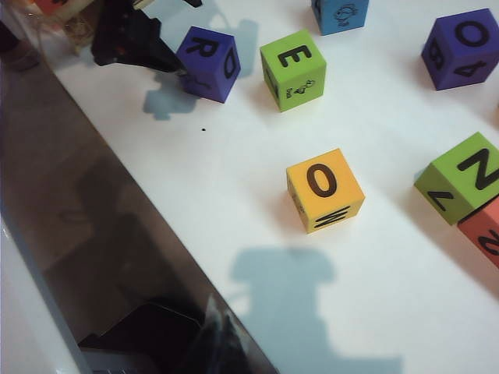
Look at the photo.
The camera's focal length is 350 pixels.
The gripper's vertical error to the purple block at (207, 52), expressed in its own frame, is 9 millimetres up.
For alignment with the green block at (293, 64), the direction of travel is right.
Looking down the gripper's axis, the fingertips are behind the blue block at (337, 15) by 369 millimetres.
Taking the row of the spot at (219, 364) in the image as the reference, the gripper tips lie above it.
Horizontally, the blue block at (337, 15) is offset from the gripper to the right.
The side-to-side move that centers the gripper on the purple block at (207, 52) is 45 millimetres left.
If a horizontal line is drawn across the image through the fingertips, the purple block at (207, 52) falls above it.
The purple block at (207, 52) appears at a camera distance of 358 millimetres.
